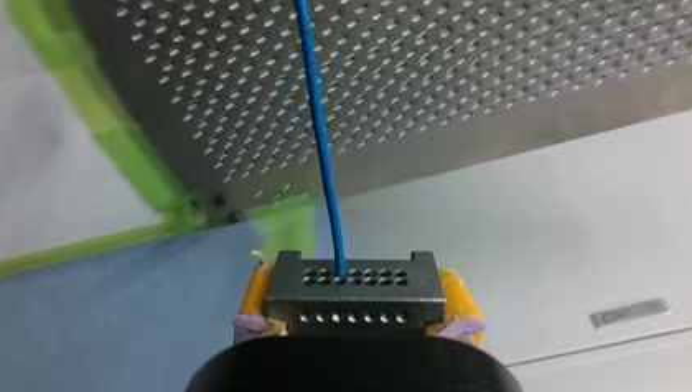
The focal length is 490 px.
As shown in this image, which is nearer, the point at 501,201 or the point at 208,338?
the point at 208,338

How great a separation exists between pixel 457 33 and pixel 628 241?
687mm

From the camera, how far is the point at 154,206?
1.716ft

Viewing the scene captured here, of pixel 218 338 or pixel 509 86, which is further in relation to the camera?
pixel 218 338

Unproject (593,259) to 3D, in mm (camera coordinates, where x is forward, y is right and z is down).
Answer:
(895, 449, 115)

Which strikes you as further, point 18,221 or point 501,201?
point 501,201

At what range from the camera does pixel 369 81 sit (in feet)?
1.41

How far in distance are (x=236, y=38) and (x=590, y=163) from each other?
0.82m

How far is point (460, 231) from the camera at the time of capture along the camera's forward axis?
98.3 centimetres

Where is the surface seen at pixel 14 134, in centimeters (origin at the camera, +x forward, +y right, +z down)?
(44.7, -29.6, -5.5)

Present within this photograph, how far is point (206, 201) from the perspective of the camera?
20.49 inches

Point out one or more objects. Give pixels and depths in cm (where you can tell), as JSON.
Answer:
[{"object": "grey connector", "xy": [356, 290], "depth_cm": 11.3}, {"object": "blue cable", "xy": [318, 137]}]

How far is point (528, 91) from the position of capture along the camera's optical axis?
1.480 feet

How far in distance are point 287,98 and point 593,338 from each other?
26.48 inches

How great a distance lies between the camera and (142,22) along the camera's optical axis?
0.38 m

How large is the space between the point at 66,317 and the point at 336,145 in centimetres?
45.3

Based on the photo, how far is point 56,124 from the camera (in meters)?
0.44

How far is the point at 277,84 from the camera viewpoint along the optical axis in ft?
1.40
